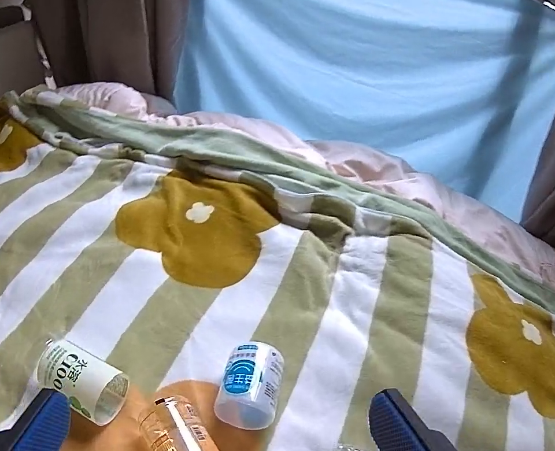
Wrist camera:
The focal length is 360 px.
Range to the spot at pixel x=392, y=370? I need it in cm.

37.1

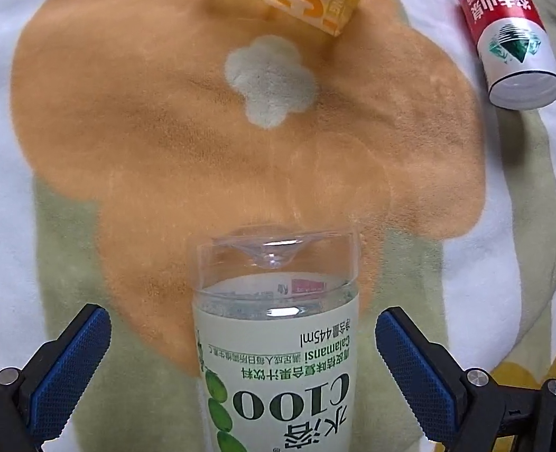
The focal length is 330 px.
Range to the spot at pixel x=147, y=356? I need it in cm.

13.0

